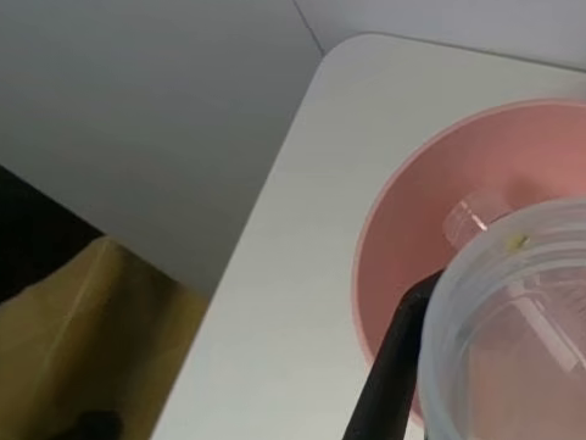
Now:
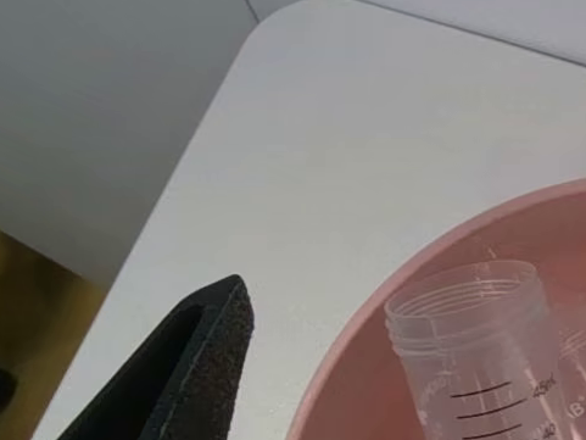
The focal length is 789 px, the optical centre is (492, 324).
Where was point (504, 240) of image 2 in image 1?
[463, 144]
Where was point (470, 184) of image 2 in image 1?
hidden
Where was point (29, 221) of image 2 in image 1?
[147, 238]
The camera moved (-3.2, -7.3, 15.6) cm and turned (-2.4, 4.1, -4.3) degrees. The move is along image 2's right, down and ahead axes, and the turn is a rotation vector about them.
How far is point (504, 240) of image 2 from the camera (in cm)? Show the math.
Same point in image 1: (463, 144)
Lens distortion: small
With the camera's turn undone = (463, 144) rotated by (2.4, -4.1, 4.3) degrees = (421, 104)
Parallax in y = 104 - 240 = -136 px
Pixels from centre = 104 - 324 = -220 px
Depth = (focal length · move down - pixels from centre · move ahead) / parallax = (789 · (-7.3) - (-220) · 15.6) / (-136) = (-5759.7 - (-3432)) / (-136) = -2327.7 / (-136) = 17.1 cm
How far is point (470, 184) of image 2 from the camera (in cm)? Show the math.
Same point in image 1: hidden, so can't triangulate
Depth ≈ 24.9 cm
